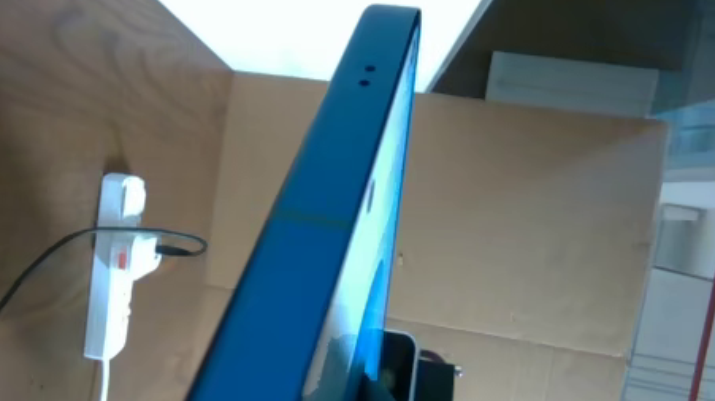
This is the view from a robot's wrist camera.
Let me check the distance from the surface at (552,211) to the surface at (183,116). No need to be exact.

About 64 centimetres.

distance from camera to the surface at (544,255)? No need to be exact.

About 94 centimetres.

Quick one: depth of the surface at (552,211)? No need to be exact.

About 93 centimetres.

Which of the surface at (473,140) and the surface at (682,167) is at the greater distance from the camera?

The surface at (682,167).

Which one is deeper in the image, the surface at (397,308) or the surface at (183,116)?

The surface at (397,308).

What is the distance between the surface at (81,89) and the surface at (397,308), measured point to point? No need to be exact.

About 66 centimetres.

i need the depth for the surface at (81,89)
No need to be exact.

About 47 centimetres.

